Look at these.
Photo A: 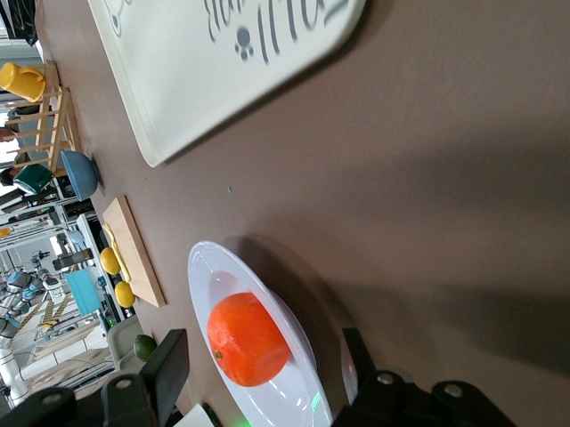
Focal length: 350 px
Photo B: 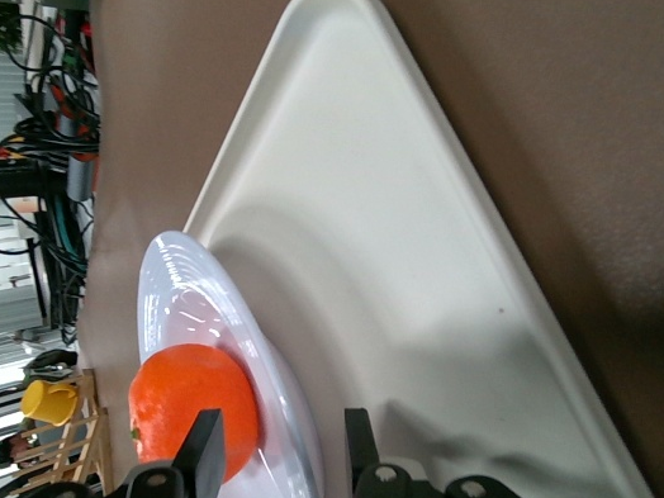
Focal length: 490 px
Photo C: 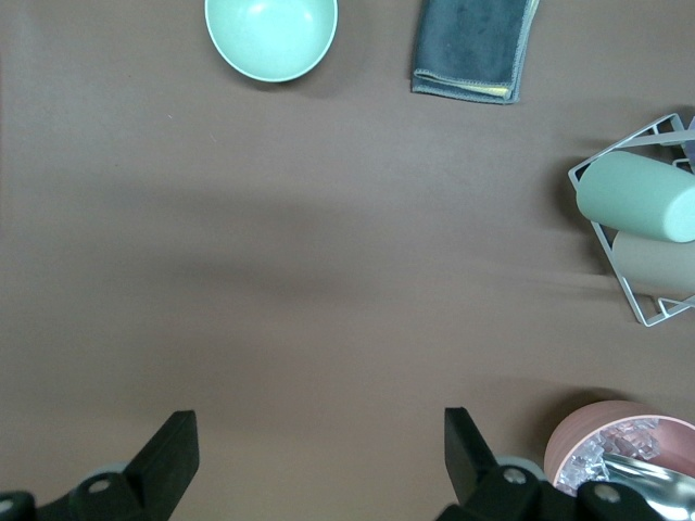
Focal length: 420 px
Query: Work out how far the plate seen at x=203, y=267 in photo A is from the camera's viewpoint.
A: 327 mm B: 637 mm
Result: A
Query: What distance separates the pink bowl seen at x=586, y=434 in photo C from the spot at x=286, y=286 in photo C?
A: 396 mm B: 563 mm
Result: A
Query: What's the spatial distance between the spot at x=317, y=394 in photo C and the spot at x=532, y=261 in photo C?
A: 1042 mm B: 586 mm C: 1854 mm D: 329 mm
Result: D
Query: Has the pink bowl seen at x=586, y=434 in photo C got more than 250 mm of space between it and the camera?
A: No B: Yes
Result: B
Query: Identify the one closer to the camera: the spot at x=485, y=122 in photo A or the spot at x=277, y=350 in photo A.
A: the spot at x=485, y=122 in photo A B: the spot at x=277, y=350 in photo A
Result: A
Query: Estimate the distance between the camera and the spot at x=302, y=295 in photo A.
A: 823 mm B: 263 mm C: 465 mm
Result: B
